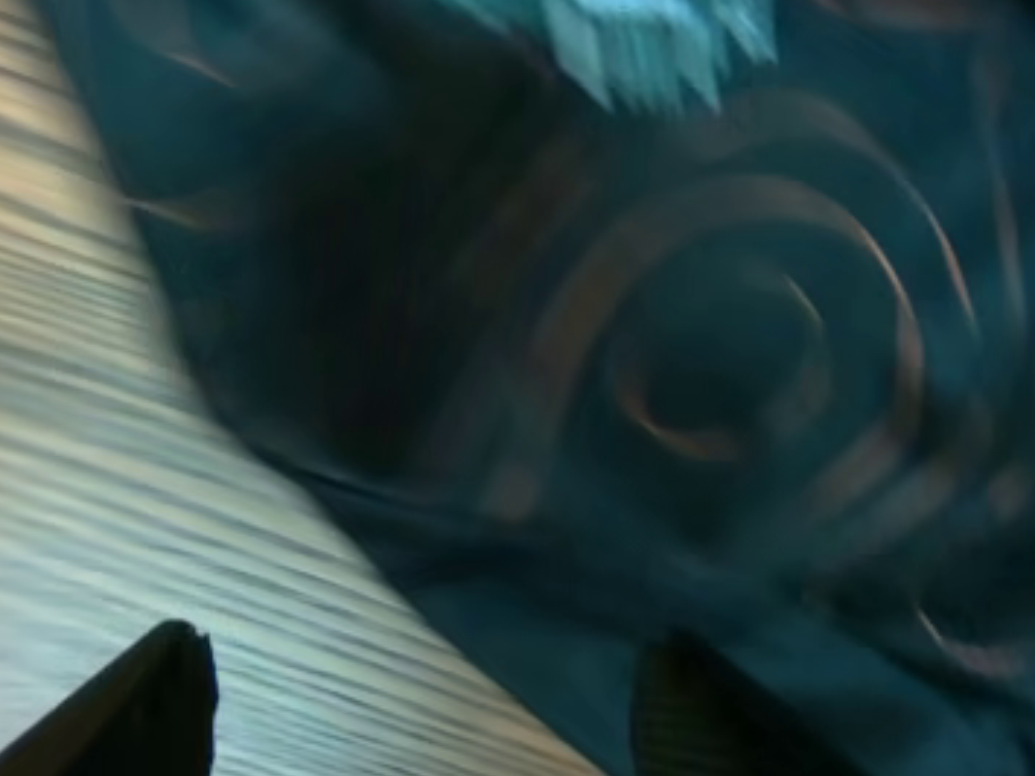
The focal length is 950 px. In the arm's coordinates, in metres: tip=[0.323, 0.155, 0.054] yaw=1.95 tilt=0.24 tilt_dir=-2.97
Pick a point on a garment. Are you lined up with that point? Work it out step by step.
Garment: pixel (841, 374)
Spot straight below the gripper: (401, 461)
Error right in the picture ≈ 0.074 m
Error up in the picture ≈ 0.015 m
Picture right, in the arm's axes = (cos(yaw), sin(yaw)) = (cos(1.95), sin(1.95)) = (-0.370, 0.929)
Picture up, in the arm's axes = (-sin(yaw), cos(yaw)) = (-0.929, -0.370)
Move = error right · picture right + error up · picture up = 0.074 · (-0.370, 0.929) + 0.015 · (-0.929, -0.370) = (-0.041, 0.063) m
New position = tip + move = (0.323, 0.155) + (-0.041, 0.063) = (0.282, 0.218) m
Length of the move = √((-0.041)² + 0.063²) = 0.075 m
Lined up (within 0.02 m)? 0.075 ≥ 0.02, so no
